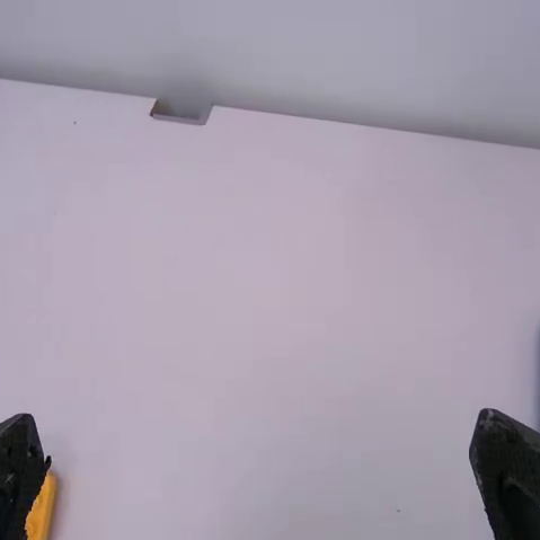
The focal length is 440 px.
how much to nudge the hand left or right for the yellow block
Give it in inches. Round it. Tell me briefly.
6 inches to the left or so.
The yellow block: still ahead of the fingertips after they advance 7 inches in the direction they face? (Y/N)
N
